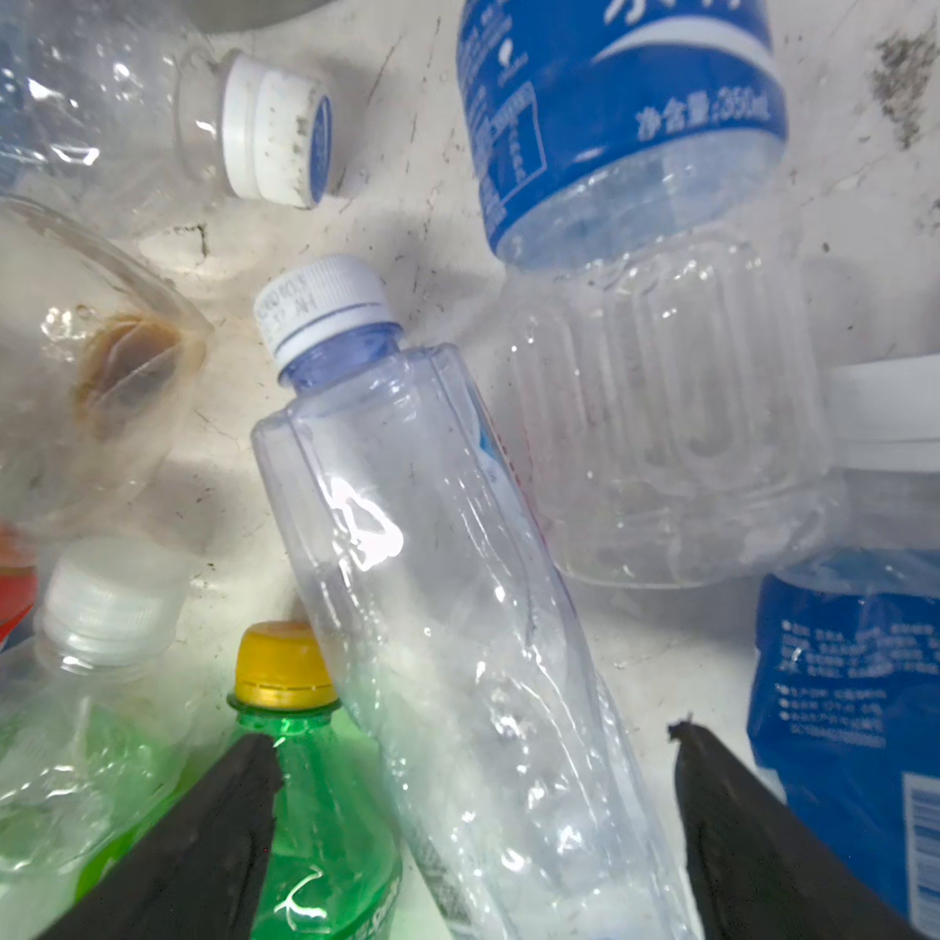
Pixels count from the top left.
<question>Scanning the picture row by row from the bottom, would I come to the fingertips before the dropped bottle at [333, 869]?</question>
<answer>No.</answer>
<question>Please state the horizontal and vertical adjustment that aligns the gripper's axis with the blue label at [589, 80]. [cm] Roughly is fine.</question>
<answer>Right by 2 cm / up by 10 cm.</answer>
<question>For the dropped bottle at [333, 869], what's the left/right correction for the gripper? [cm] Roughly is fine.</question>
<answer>Left by 3 cm.</answer>
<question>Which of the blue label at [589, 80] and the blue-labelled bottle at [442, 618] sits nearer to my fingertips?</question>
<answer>The blue-labelled bottle.</answer>
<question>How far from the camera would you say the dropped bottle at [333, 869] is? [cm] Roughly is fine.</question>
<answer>13 cm.</answer>
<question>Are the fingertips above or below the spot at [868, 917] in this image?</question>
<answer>Above.</answer>
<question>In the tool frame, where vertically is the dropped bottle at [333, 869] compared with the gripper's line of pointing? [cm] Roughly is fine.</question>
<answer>Down by 6 cm.</answer>
